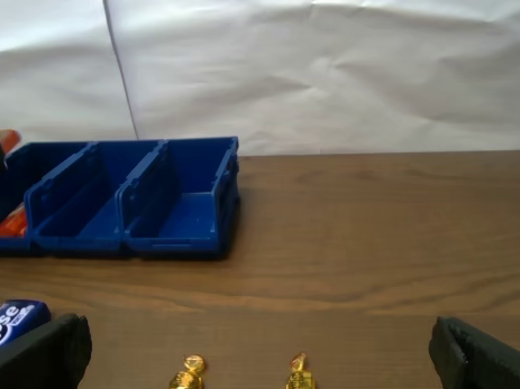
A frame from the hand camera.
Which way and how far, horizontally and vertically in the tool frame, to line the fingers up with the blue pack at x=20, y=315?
0.203 m to the left, then 0.148 m down
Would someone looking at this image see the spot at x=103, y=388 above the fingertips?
no
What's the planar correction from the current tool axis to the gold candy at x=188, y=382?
0.055 m to the left, then 0.157 m down
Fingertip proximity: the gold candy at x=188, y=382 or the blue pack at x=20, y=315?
gold candy
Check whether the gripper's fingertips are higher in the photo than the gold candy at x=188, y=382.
yes
